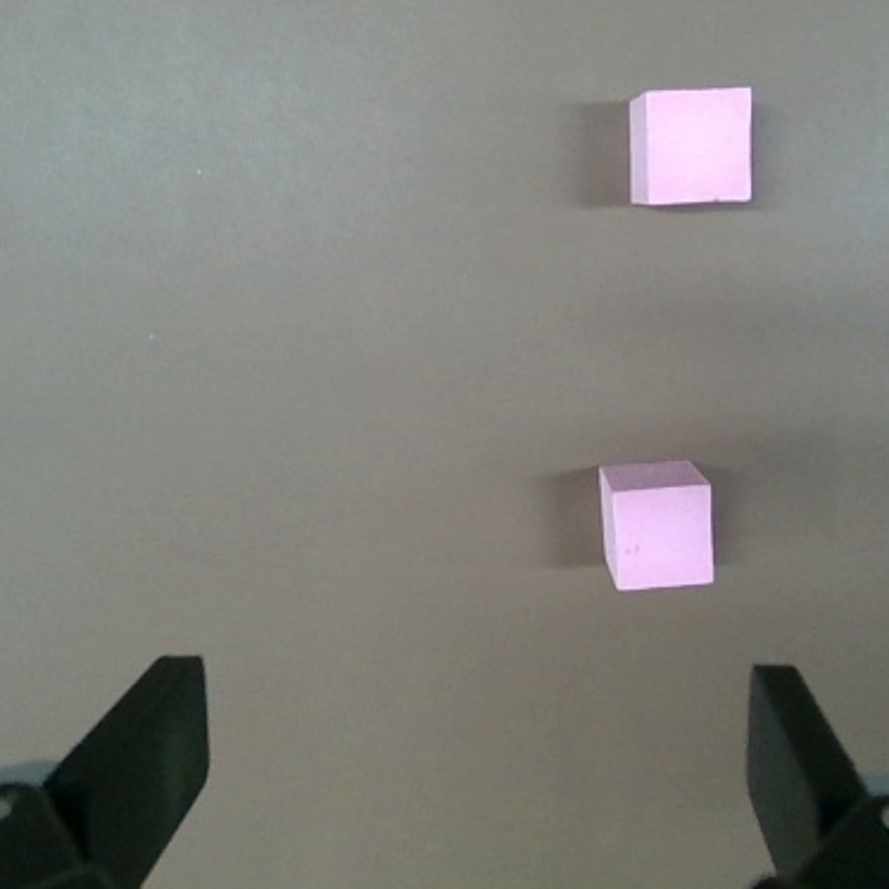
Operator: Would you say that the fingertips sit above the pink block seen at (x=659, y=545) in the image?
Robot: No.
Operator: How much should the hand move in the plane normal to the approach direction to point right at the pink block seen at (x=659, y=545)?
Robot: To center the pink block seen at (x=659, y=545) on the tool axis, the gripper moves 8.3 centimetres to the right and 8.1 centimetres down.
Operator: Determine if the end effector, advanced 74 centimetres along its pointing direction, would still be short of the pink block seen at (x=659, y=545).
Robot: No
